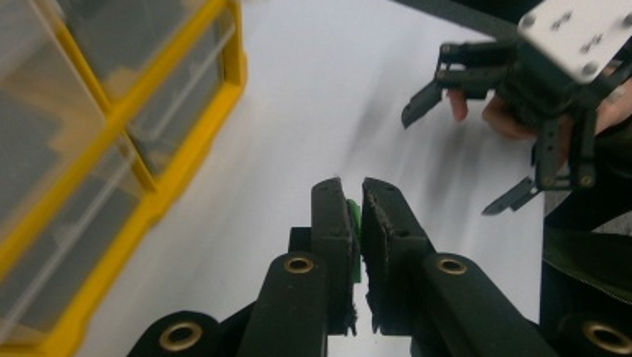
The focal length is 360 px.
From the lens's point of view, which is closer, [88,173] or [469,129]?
[88,173]

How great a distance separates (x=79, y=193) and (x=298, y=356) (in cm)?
18.0

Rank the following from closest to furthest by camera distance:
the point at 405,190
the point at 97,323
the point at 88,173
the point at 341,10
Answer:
the point at 88,173
the point at 97,323
the point at 405,190
the point at 341,10

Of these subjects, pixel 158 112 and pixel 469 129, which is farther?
pixel 469 129

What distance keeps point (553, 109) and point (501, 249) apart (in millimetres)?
140

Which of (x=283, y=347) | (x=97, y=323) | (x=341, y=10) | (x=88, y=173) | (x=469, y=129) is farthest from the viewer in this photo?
(x=341, y=10)

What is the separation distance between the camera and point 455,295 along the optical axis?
6.1 centimetres

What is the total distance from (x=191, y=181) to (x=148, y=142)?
0.087 meters

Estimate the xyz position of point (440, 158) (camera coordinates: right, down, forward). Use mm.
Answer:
(126, -20, 362)

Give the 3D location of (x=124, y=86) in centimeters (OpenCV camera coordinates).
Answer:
(-9.9, -4.8, 18.6)

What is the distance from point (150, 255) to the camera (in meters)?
0.277

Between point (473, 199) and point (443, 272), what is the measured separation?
0.307m

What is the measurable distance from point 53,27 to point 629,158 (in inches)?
17.57

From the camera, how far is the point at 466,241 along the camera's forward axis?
325 millimetres

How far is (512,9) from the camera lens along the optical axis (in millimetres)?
1161

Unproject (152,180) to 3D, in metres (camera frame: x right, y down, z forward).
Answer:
(-0.119, 0.001, 0.260)

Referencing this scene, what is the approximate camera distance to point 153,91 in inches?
8.27

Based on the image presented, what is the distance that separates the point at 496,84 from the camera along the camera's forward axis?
0.884ft

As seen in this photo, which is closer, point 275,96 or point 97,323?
point 97,323

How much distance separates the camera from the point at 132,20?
17.4 cm

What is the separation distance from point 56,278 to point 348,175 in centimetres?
23.1

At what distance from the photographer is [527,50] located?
9.17 inches

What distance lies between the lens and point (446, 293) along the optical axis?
0.201 ft
